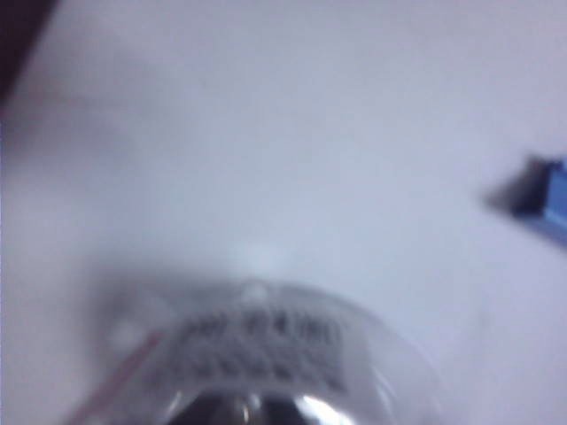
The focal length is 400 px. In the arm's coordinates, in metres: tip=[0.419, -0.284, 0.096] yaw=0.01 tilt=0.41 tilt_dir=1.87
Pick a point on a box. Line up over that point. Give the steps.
Box: at (266, 353)
Spot straight below the gripper: (252, 372)
Error right in the picture ≈ 0.003 m
Error up in the picture ≈ 0.003 m
Picture right, in the arm's axes = (cos(yaw), sin(yaw)) = (cos(0.01), sin(0.01)) = (1.000, 0.010)
Picture up, in the arm's axes = (-sin(yaw), cos(yaw)) = (-0.010, 1.000)
Move = error right × picture right + error up × picture up = 0.003 × (1.000, 0.010) + 0.003 × (-0.010, 1.000) = (0.003, 0.003) m
New position = tip + move = (0.419, -0.284) + (0.003, 0.003) = (0.422, -0.281) m
Distance to move = √(0.003² + 0.003²) = 0.004 m
Lined up before the move (within 0.02 m)? 0.004 < 0.02, so yes
